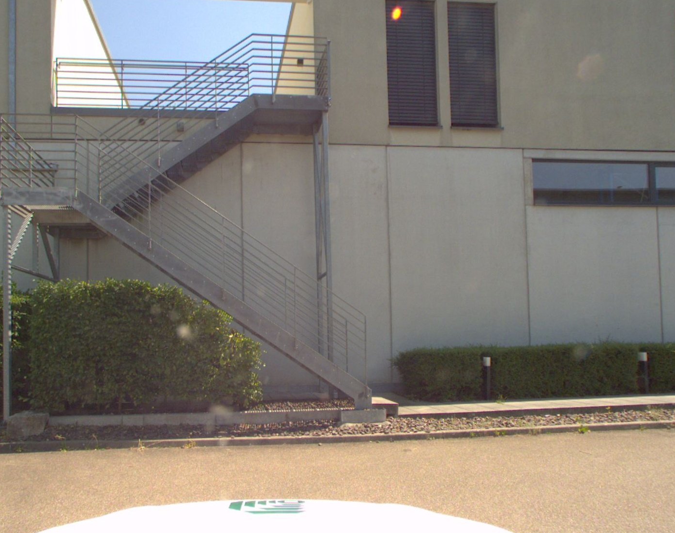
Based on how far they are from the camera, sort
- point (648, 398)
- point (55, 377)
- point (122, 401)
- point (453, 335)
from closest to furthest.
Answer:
point (55, 377), point (122, 401), point (648, 398), point (453, 335)

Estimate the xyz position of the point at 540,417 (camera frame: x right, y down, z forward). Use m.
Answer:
(2.92, 2.23, 7.31)

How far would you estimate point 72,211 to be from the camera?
7088 millimetres

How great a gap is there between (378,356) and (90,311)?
5466mm

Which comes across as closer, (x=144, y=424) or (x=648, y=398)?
(x=144, y=424)

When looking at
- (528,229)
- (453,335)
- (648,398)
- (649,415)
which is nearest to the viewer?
(649,415)

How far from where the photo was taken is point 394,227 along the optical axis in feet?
31.8

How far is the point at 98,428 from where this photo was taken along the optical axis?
5.67 m

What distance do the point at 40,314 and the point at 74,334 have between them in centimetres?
53

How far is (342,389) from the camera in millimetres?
6885

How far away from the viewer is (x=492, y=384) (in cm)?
862

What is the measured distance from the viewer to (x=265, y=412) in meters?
6.43

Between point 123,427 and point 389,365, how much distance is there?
5.24m

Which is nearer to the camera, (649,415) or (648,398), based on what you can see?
(649,415)

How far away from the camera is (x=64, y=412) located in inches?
247

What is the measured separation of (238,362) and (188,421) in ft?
3.51

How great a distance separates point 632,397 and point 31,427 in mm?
9234

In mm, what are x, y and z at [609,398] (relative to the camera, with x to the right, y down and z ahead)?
(4359, 2183, 8362)

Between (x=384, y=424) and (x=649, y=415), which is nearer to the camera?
(x=384, y=424)

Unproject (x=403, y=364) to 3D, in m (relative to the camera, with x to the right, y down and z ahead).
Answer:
(1.14, 1.80, 8.85)

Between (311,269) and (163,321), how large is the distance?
362 centimetres

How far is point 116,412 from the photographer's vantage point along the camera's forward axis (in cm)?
636

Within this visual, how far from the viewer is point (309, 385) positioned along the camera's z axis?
8824 mm
